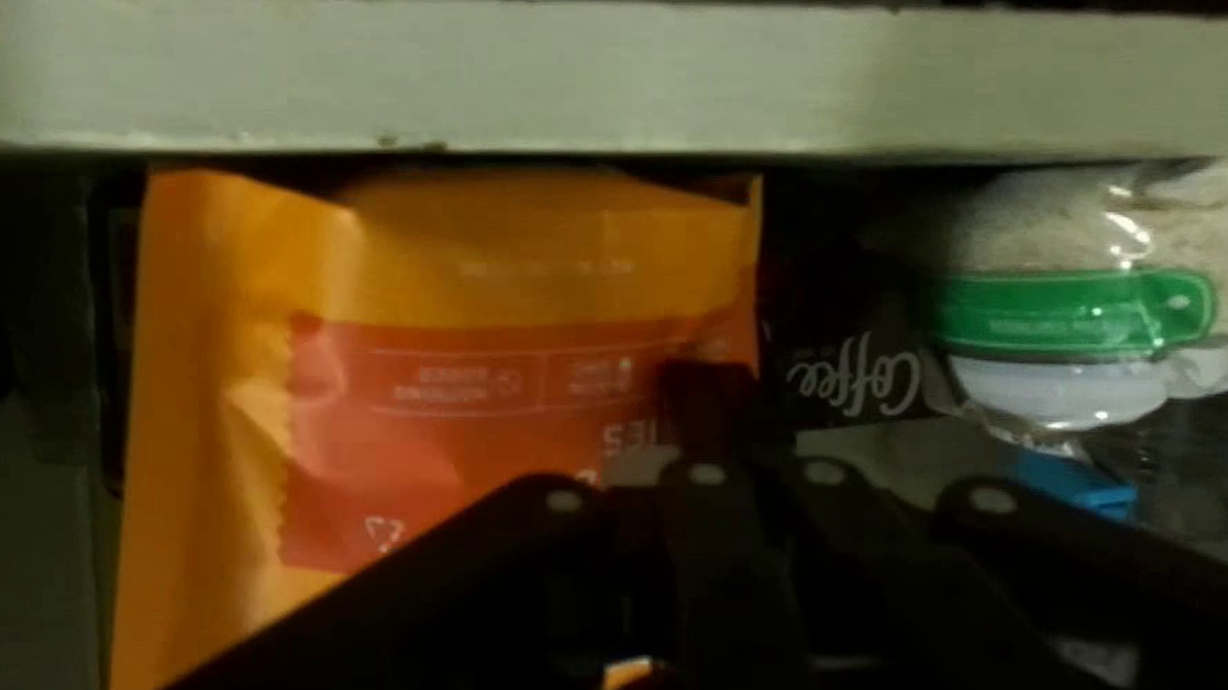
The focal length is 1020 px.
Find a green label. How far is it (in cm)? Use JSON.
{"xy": [1091, 315], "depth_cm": 21.9}
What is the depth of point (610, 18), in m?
0.151
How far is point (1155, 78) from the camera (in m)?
0.169
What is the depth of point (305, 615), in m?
0.099
